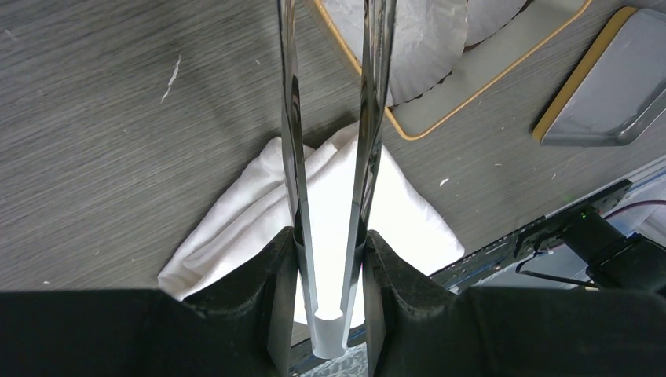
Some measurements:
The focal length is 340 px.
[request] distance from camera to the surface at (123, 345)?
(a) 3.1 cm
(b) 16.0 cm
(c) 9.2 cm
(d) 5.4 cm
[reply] a
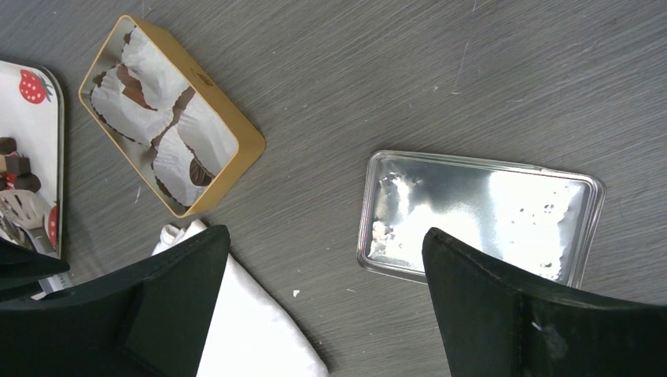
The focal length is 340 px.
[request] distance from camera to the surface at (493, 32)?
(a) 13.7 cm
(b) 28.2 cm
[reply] b
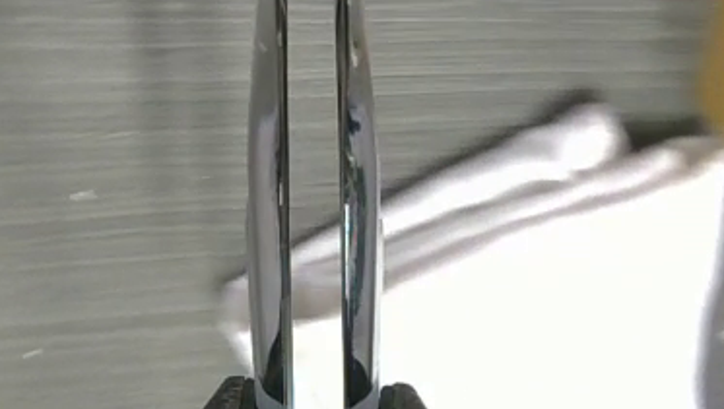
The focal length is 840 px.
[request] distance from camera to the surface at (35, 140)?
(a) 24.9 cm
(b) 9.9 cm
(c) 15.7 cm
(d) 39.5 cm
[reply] a
